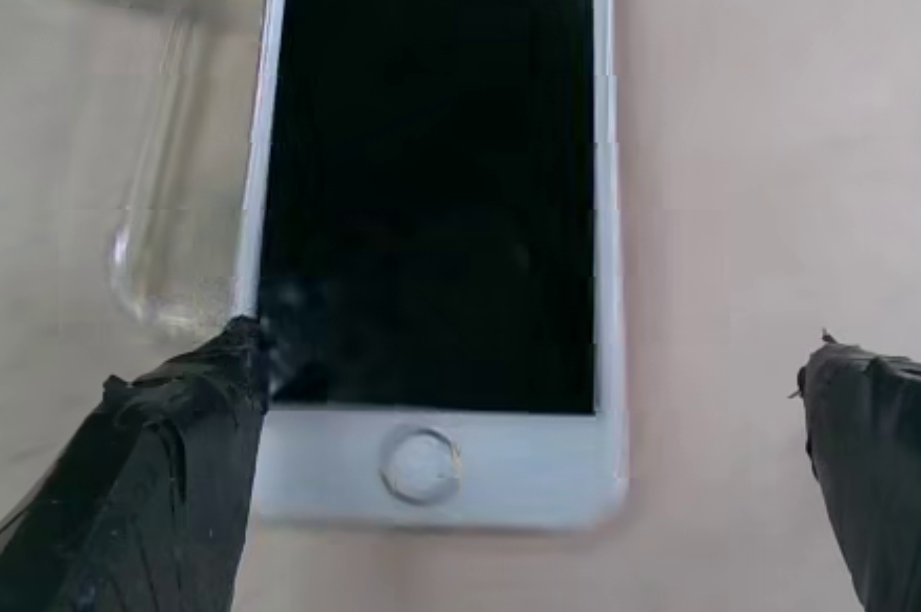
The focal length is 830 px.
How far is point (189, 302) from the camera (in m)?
0.13
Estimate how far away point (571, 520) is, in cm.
11.6
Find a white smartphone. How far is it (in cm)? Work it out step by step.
Position in the image: (426, 277)
Edges: (250, 172), (615, 172)
Size in the image = 615 - 250 = 365 px
Real size ≈ 5.6 cm
Depth = focal length * real size / size in the image = 830 * 5.6 / 365 = 12.7 cm
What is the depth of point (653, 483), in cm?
12.3
